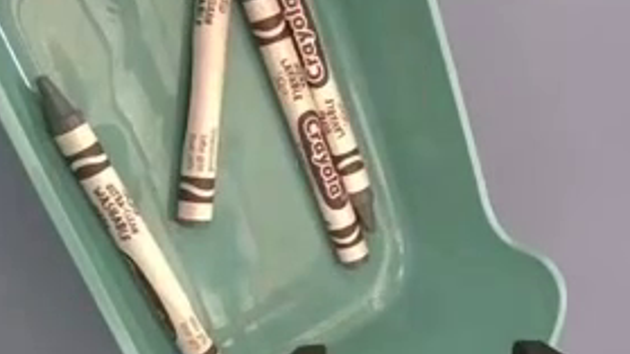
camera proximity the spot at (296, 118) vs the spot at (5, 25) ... spot at (5, 25)
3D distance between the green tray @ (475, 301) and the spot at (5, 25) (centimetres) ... 13.7
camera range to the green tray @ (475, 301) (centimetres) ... 20.7
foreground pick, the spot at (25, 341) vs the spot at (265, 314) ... spot at (25, 341)
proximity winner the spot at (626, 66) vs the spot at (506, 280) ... spot at (506, 280)
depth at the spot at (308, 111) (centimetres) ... 20.7
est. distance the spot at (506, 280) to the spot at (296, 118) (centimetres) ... 7.2
